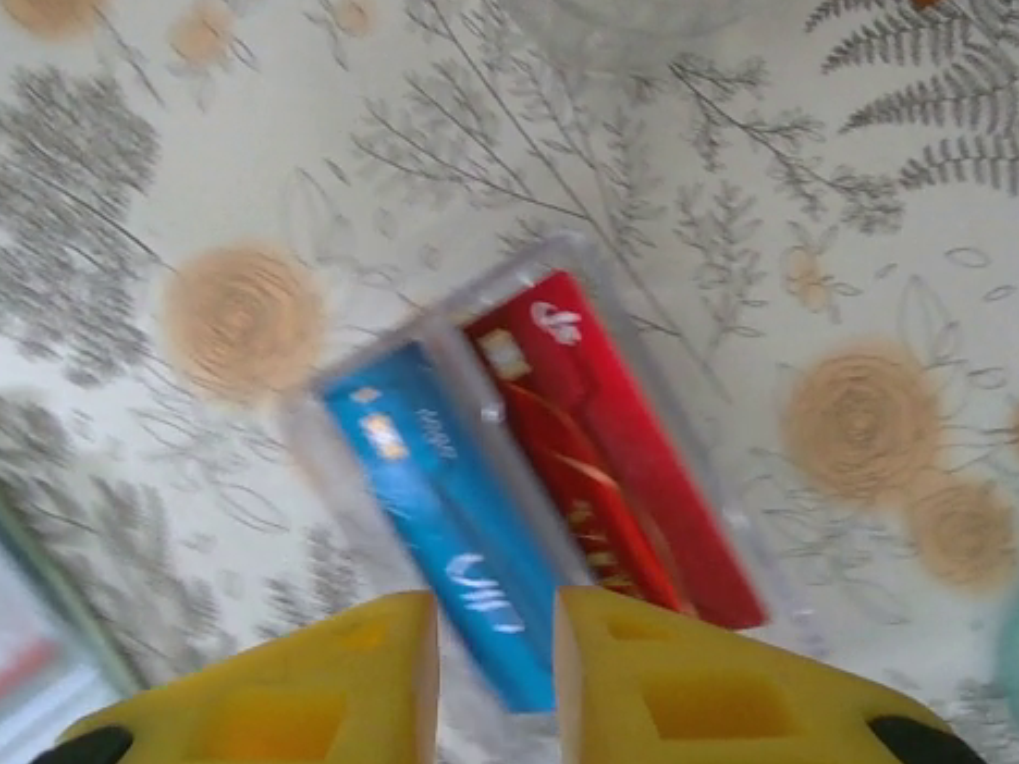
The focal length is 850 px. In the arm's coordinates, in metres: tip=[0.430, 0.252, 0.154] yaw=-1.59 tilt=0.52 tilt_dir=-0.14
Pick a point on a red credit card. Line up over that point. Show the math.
Red credit card: at (584, 425)
Going straight down, the gripper lands at: (462, 500)
Gap right in the image ≈ 0.027 m
Gap up in the image ≈ 0.017 m
Image right, in the arm's axes = (cos(yaw), sin(yaw)) = (cos(-1.59), sin(-1.59)) = (-0.019, -1.000)
Image up, in the arm's axes = (-sin(yaw), cos(yaw)) = (1.000, -0.019)
Move = gap right × image right + gap up × image up = 0.027 × (-0.019, -1.000) + 0.017 × (1.000, -0.019) = (0.016, -0.027) m
New position = tip + move = (0.430, 0.252) + (0.016, -0.027) = (0.446, 0.225) m
Distance to move = √(0.016² + (-0.027)²) = 0.031 m
Already lined up (within 0.02 m)? 0.031 ≥ 0.02, so no
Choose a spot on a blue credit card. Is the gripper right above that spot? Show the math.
Blue credit card: at (430, 475)
Going straight down, the gripper lands at: (462, 500)
Gap right in the image ≈ -0.006 m
Gap up in the image ≈ 0.005 m
Image right, in the arm's axes = (cos(yaw), sin(yaw)) = (cos(-1.59), sin(-1.59)) = (-0.019, -1.000)
Image up, in the arm's axes = (-sin(yaw), cos(yaw)) = (1.000, -0.019)
Move = gap right × image right + gap up × image up = -0.006 × (-0.019, -1.000) + 0.005 × (1.000, -0.019) = (0.005, 0.006) m
New position = tip + move = (0.430, 0.252) + (0.005, 0.006) = (0.435, 0.258) m
Distance to move = √(0.005² + 0.006²) = 0.008 m
Lined up (within 0.02 m)? 0.008 < 0.02, so yes
